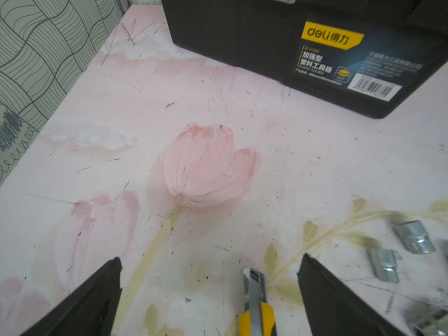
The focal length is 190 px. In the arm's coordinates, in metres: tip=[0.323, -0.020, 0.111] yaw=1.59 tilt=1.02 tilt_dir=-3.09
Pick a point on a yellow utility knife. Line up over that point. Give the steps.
Yellow utility knife: at (257, 319)
Where the gripper would land: (218, 277)
Error right in the picture ≈ 0.028 m
Error up in the picture ≈ -0.027 m
Picture right, in the arm's axes = (cos(yaw), sin(yaw)) = (cos(1.59), sin(1.59)) = (-0.019, 1.000)
Picture up, in the arm's axes = (-sin(yaw), cos(yaw)) = (-1.000, -0.019)
Move = error right × picture right + error up × picture up = 0.028 × (-0.019, 1.000) + (-0.027) × (-1.000, -0.019) = (0.026, 0.029) m
Goal = tip + move = (0.323, -0.020) + (0.026, 0.029) = (0.349, 0.009) m
Length of the move = √(0.026² + 0.029²) = 0.039 m
Lined up already (within 0.02 m)? 0.039 ≥ 0.02, so no
